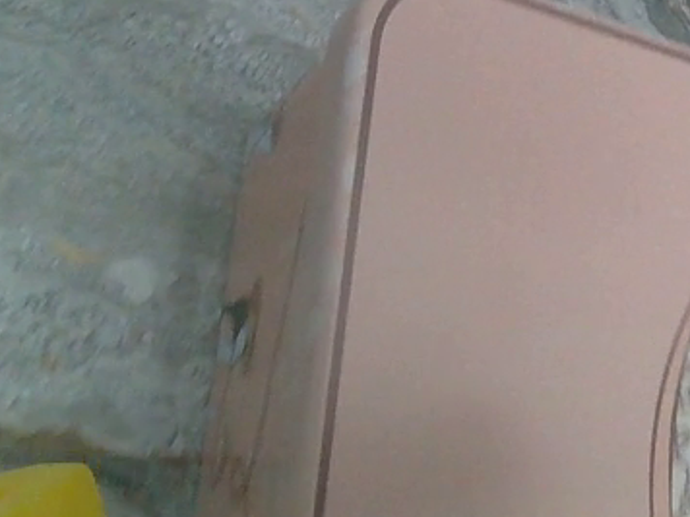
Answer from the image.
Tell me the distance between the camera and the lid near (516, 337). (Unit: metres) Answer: 0.117
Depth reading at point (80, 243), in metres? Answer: 0.179
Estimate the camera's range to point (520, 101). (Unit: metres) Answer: 0.119
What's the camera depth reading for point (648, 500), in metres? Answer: 0.123
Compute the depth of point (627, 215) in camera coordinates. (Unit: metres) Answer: 0.125
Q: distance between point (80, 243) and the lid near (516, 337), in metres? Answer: 0.107
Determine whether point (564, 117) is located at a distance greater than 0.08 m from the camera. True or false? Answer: True
